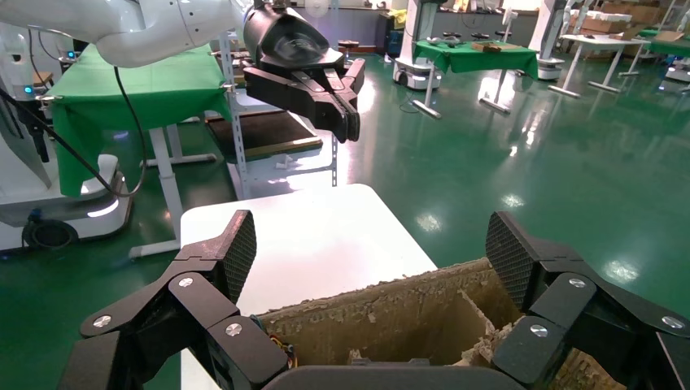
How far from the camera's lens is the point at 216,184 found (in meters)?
2.357

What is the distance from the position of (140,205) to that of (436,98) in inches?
139.87

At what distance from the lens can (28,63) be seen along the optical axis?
128.9 cm

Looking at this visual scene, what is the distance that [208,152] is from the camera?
2.737 m

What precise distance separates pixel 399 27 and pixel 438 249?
4880mm

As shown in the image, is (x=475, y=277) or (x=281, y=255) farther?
(x=281, y=255)

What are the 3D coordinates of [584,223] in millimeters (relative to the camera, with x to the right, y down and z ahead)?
(1577, 169, 2345)

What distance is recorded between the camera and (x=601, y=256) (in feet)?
6.836

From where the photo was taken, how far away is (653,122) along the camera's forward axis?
3.988 metres

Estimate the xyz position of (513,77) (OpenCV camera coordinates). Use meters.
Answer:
(2.512, -1.843, 5.365)

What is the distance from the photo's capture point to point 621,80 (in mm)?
5446

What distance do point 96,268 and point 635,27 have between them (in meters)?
8.228

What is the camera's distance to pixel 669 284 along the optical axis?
191.3cm

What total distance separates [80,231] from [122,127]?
2.570 feet

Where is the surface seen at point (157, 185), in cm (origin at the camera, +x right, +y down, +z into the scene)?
(-125.5, -8.5, 232.6)

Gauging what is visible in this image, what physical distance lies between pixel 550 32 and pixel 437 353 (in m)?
6.375

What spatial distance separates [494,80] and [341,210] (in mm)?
4991

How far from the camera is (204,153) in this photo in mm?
2632

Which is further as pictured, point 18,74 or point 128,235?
point 128,235

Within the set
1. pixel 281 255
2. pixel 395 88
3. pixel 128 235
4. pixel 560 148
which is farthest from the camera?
pixel 395 88

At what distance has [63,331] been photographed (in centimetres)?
142.3

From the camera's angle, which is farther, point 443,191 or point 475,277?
point 443,191

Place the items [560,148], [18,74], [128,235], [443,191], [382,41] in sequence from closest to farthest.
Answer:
1. [18,74]
2. [128,235]
3. [443,191]
4. [560,148]
5. [382,41]
